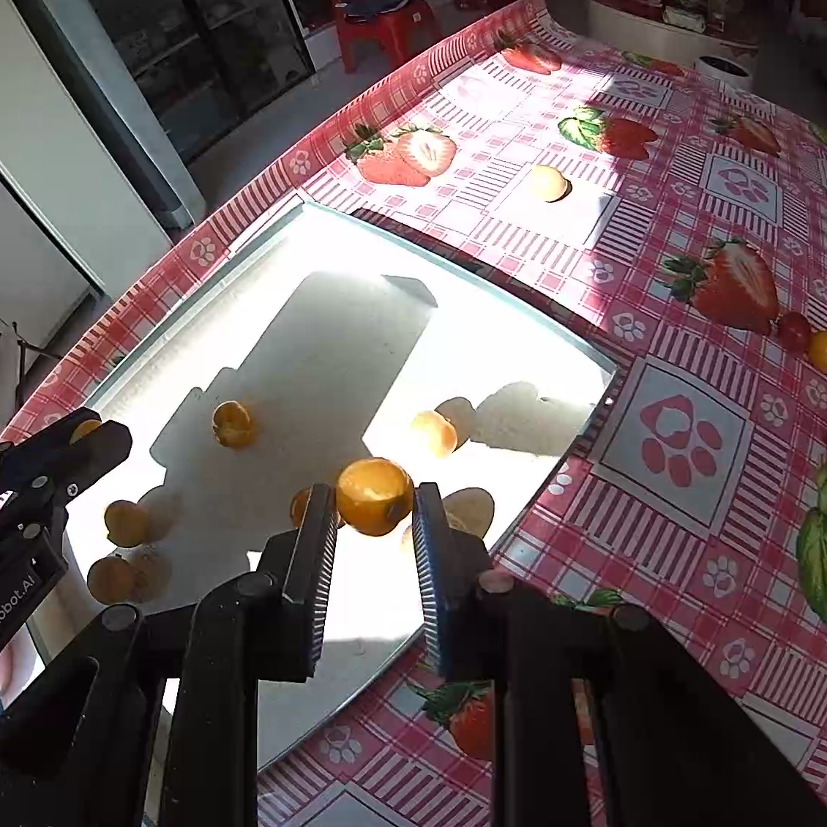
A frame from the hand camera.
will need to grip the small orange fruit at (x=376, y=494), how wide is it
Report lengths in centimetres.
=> 2.0cm.
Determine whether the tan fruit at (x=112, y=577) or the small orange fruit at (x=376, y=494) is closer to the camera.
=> The small orange fruit.
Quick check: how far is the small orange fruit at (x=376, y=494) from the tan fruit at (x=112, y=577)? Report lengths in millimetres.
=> 157mm.
